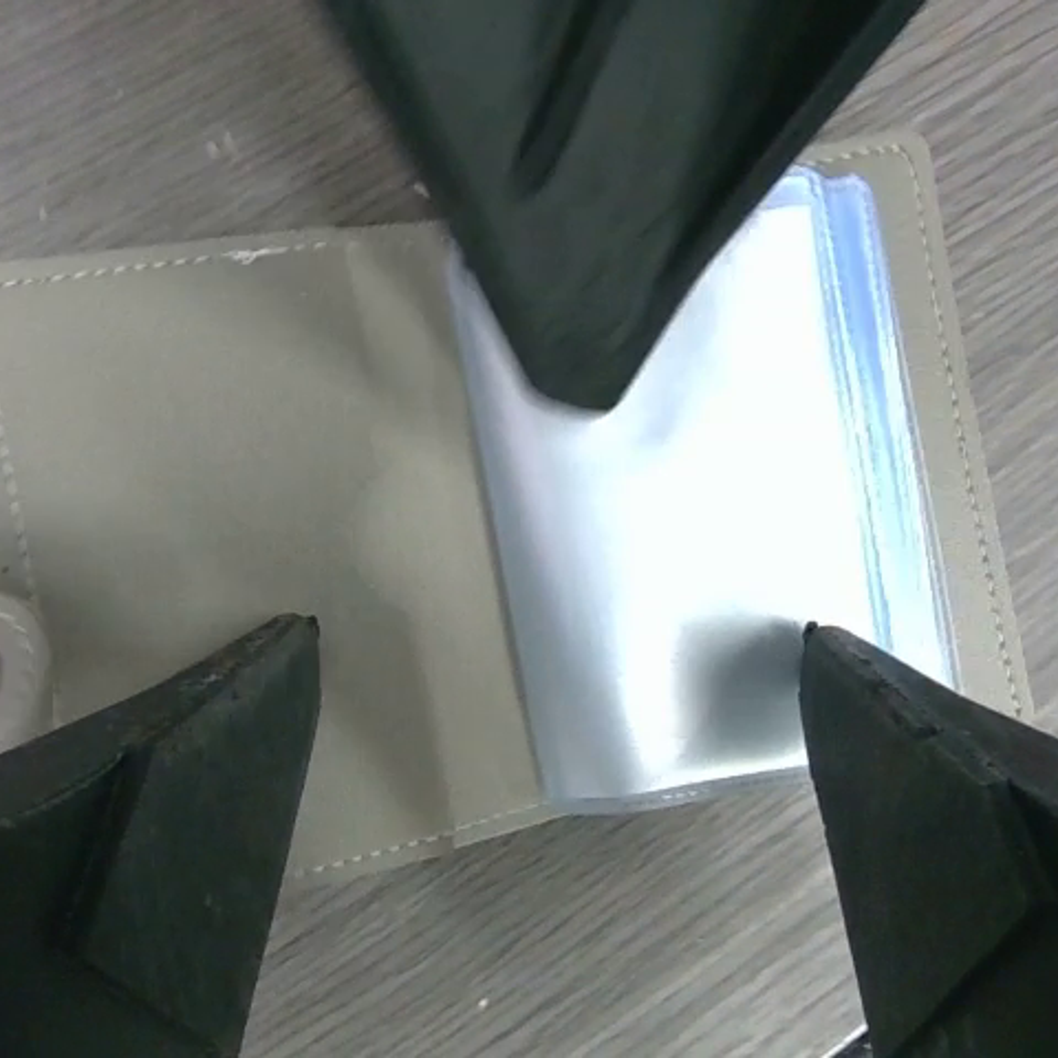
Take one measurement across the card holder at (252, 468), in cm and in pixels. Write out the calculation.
Real size ≈ 10.6 cm
Opposite edges: (389, 228), (478, 839)
Apparent size = √((478 − 389)² + (839 − 228)²) = 617 px
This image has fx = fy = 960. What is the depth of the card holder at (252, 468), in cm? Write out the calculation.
Distance from the camera = focal length × real size / apparent size = 960 × 10.6 / 617 = 16.5 cm
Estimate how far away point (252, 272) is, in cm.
15.9
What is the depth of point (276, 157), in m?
0.160
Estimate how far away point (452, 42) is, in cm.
9.5
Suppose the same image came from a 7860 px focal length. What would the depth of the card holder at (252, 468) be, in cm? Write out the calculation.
Distance from the camera = focal length × real size / apparent size = 7860 × 10.6 / 617 = 135.0 cm
